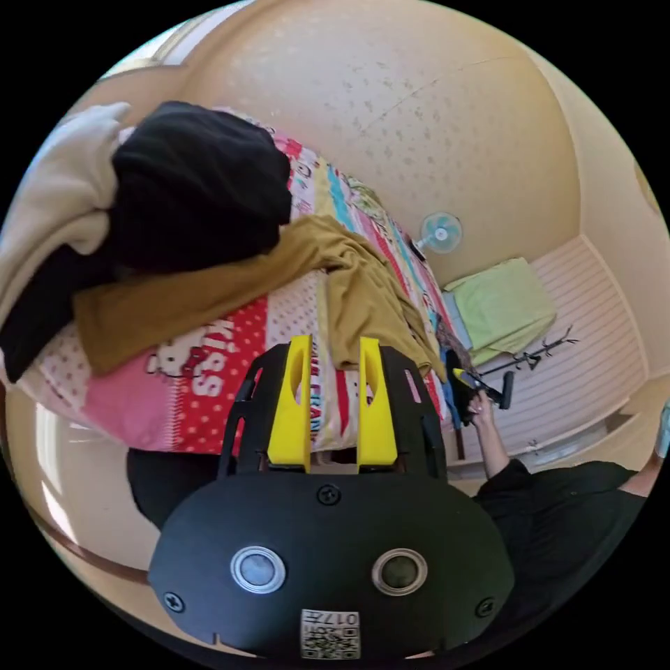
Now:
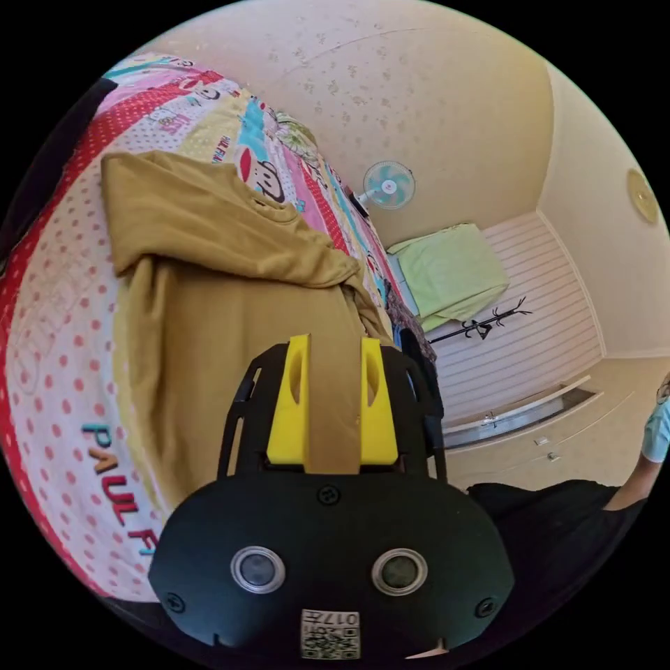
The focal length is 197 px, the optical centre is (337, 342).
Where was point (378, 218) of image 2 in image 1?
[434, 262]
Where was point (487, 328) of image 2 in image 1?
[537, 359]
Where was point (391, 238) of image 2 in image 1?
[446, 277]
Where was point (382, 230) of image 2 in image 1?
[438, 271]
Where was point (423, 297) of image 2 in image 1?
[477, 331]
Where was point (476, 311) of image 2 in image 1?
[526, 343]
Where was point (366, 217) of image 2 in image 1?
[423, 261]
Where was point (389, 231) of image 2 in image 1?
[444, 271]
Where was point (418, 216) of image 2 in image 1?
[469, 255]
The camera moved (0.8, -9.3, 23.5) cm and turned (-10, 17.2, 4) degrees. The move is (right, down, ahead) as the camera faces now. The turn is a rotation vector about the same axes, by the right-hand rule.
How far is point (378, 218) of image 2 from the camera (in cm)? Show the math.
Same point in image 1: (434, 262)
Lens distortion: too large to triangulate
Estimated depth ~ 149.9 cm
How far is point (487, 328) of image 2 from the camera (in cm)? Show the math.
Same point in image 1: (537, 359)
Lens distortion: too large to triangulate
Estimated depth ~ 163.6 cm
